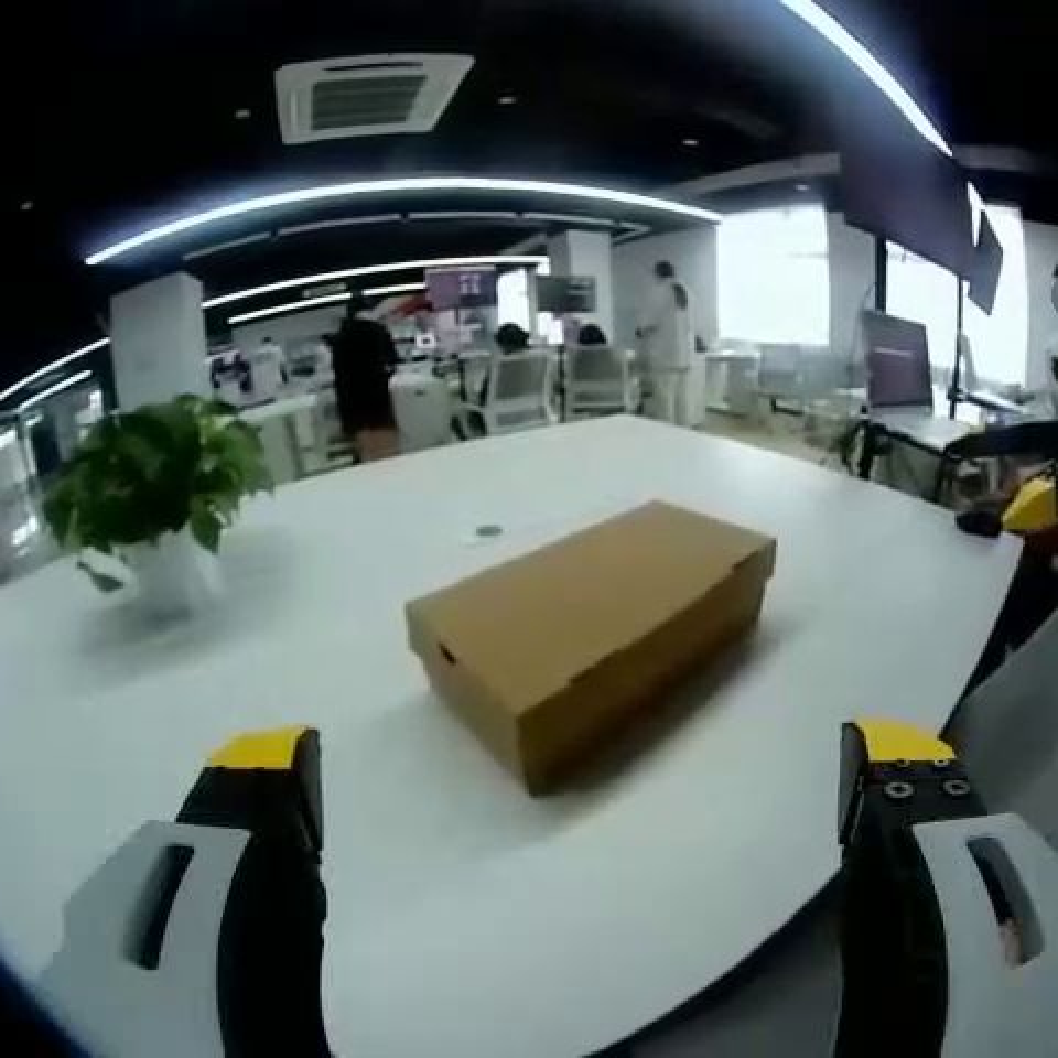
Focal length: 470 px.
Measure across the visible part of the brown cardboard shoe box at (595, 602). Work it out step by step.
Real size ≈ 16.2 cm
Opposite edges: (548, 543), (666, 691)
Size in pixels = sqrt((666 - 548)^2 + (691 - 543)^2) = 189 px
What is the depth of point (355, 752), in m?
0.308
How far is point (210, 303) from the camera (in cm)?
431.6
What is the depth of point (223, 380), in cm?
427.5
